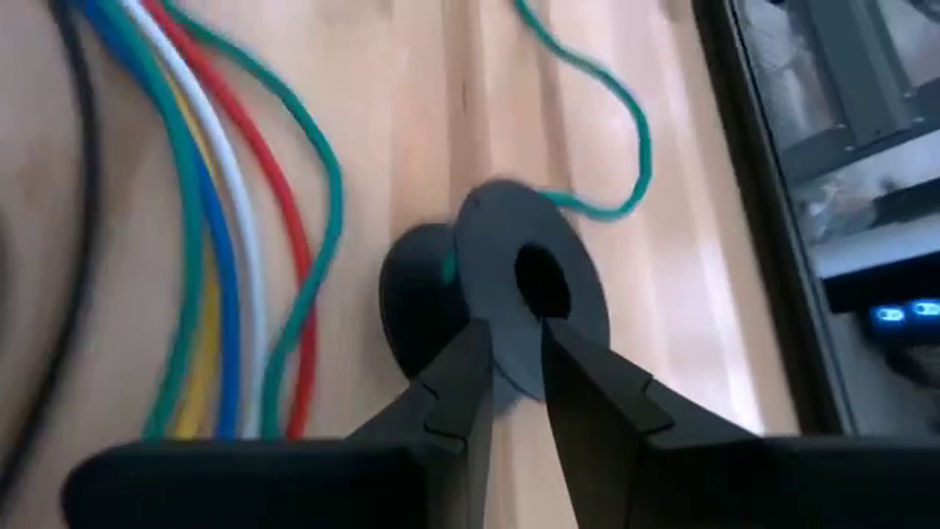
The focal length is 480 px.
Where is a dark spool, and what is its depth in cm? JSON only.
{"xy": [494, 249], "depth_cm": 12.4}
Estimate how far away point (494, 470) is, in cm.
15.0
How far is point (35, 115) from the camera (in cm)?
11.5
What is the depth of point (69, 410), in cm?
10.3
